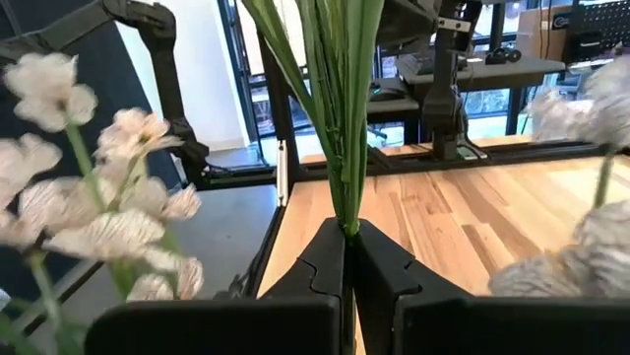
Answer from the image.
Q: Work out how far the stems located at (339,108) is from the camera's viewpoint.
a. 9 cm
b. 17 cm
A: a.
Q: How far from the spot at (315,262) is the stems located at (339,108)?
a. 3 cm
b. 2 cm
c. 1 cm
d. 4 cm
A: d.
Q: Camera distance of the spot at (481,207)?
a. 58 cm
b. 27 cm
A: a.
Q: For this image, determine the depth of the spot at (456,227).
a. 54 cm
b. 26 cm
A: a.
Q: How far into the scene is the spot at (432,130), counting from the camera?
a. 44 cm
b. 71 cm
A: b.
